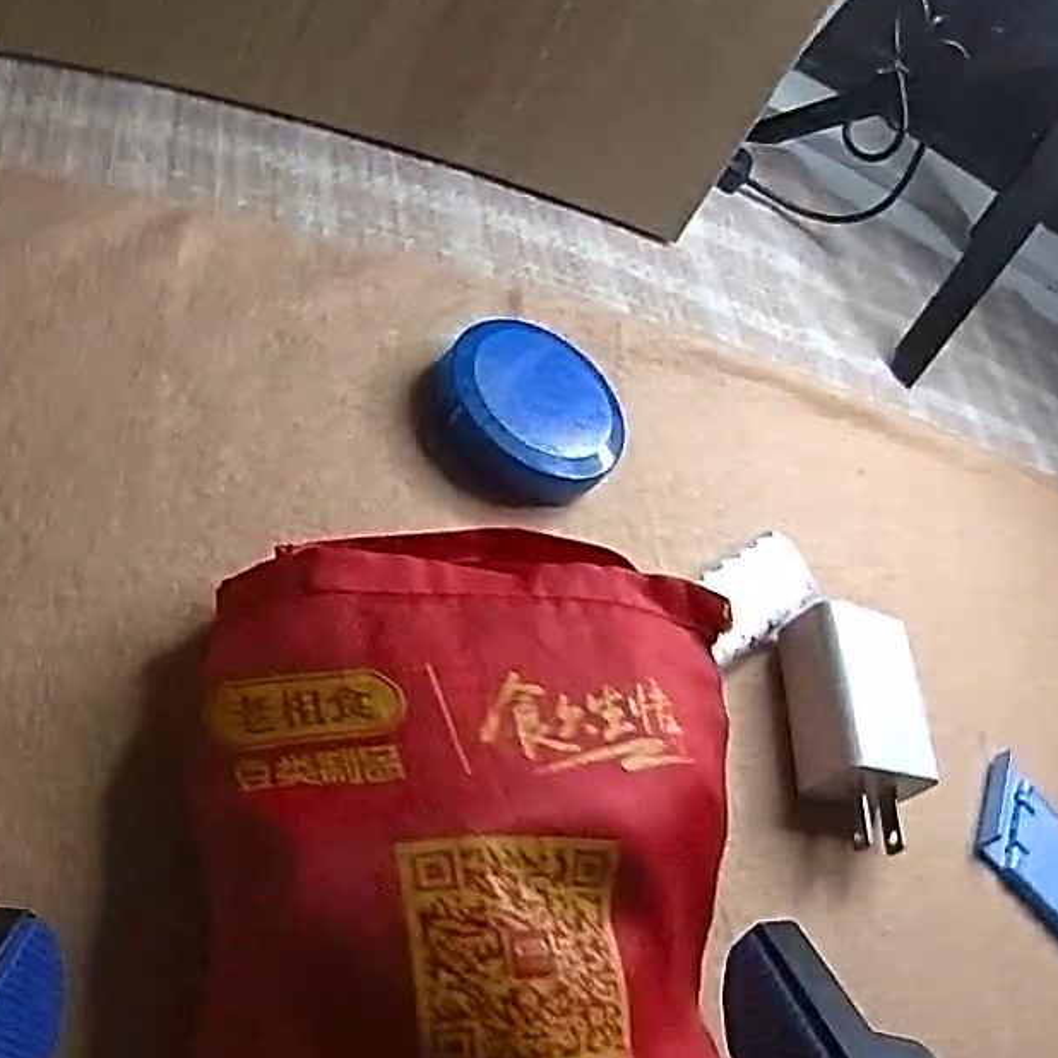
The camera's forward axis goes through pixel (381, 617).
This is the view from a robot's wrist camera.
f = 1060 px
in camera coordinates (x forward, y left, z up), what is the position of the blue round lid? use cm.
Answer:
(24.7, -3.5, 5.0)
